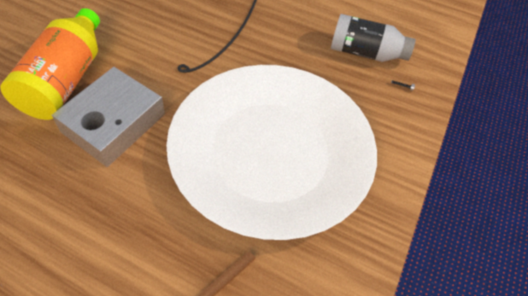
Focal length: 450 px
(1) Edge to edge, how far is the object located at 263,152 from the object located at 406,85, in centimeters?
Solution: 8
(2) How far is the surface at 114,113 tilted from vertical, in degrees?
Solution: 90
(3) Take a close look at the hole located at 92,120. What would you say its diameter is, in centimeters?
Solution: 3
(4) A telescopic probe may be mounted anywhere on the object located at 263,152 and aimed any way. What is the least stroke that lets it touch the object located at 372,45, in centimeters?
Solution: 6
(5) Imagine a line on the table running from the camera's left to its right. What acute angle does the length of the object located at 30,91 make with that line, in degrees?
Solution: 77
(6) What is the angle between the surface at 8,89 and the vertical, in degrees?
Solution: 0
